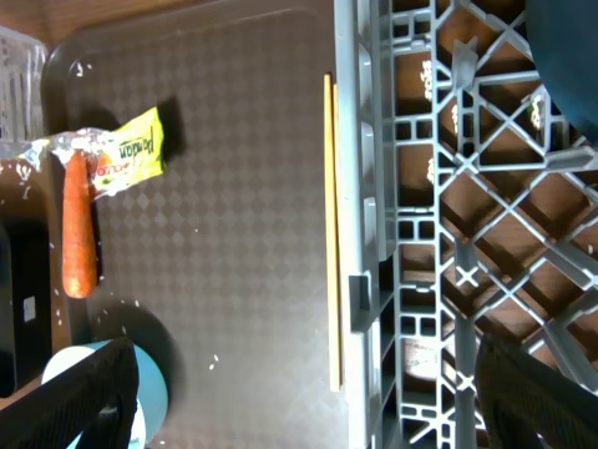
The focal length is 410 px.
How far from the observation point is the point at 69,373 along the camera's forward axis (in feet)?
0.256

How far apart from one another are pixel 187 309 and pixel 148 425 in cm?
9.9

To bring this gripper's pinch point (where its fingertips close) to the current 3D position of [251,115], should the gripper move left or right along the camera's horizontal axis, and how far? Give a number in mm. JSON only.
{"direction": "left", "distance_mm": 40}

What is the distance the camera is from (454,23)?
255 mm

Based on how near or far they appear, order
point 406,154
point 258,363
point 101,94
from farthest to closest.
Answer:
point 101,94, point 258,363, point 406,154

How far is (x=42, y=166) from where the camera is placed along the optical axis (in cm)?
41.2

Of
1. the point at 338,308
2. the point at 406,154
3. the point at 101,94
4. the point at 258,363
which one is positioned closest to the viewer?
the point at 406,154

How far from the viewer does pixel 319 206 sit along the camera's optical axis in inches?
12.09

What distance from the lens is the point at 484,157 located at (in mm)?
257

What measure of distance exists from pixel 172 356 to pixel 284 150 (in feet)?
0.711

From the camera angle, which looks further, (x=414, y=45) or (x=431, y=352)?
(x=431, y=352)

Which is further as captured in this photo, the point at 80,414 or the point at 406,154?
the point at 406,154

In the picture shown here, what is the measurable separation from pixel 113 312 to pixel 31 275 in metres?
0.092

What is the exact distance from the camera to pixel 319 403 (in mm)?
327

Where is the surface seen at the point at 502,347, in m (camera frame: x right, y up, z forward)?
(0.045, -0.027, 0.089)

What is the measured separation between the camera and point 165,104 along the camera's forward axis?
348 mm

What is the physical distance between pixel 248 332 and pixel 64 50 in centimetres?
30.9

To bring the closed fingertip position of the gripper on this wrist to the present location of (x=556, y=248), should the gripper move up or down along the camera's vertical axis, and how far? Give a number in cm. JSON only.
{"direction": "up", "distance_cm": 2.0}

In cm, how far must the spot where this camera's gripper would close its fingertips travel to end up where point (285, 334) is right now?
24.2

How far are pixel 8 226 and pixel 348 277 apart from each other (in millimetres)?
355

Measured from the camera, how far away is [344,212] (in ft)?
0.662

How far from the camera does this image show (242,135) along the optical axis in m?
0.324

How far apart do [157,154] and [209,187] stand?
0.171ft

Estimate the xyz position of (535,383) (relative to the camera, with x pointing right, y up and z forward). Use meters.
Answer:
(0.045, -0.030, 0.075)

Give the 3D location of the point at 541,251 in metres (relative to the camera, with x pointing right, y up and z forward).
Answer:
(0.157, -0.017, 0.256)

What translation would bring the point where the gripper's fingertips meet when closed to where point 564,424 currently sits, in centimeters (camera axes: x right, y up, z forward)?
(4.3, 0.0, -2.8)
